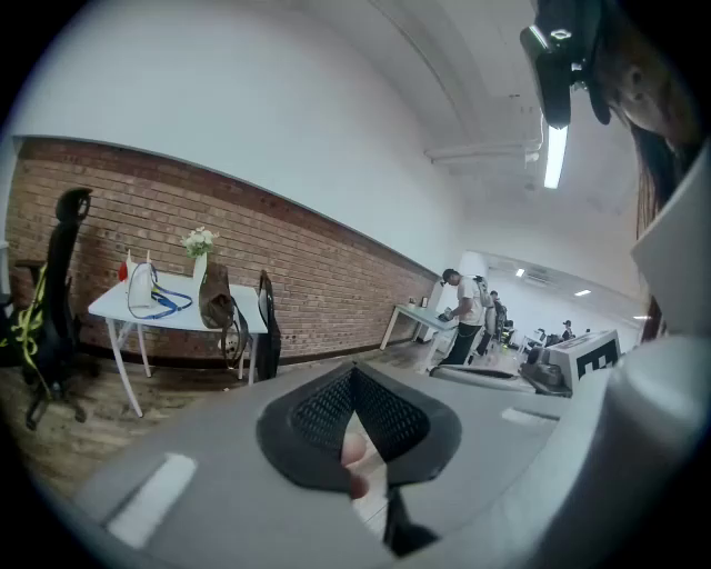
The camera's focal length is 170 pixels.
the folding chair seen at (270, 352) depth = 0.7 meters
farther from viewpoint the brick wall seen at (323, 260) vs the brown bag seen at (216, 297) = The brick wall
depth order the spot at (474, 187) vs the spot at (294, 212) - farther = The spot at (474, 187)
